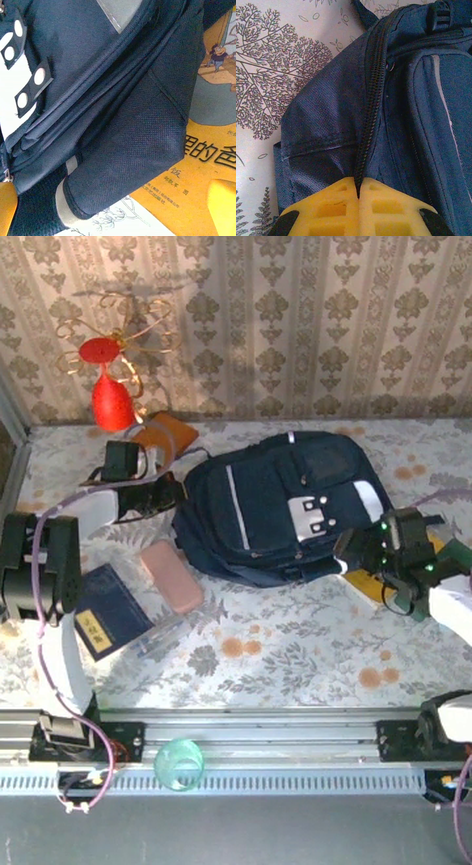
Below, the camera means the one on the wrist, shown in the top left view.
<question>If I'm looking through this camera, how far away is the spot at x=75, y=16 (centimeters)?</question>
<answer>Approximately 14.3 centimeters.</answer>
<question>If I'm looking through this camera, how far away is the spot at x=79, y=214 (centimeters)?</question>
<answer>Approximately 12.2 centimeters.</answer>
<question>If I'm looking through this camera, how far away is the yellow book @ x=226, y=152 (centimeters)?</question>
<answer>Approximately 13.9 centimeters.</answer>
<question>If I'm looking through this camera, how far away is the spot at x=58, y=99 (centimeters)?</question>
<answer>Approximately 13.9 centimeters.</answer>
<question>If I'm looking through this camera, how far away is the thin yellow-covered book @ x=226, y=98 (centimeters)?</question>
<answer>Approximately 14.5 centimeters.</answer>
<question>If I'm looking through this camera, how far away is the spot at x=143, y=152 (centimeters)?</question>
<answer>Approximately 11.4 centimeters.</answer>
